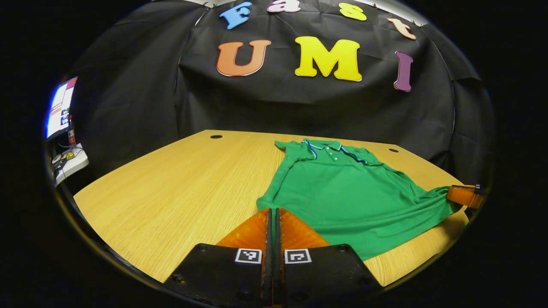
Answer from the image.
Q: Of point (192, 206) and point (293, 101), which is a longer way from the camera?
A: point (293, 101)
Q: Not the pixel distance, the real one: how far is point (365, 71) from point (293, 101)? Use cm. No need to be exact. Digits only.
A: 44
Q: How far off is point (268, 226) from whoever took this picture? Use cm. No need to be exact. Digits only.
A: 10
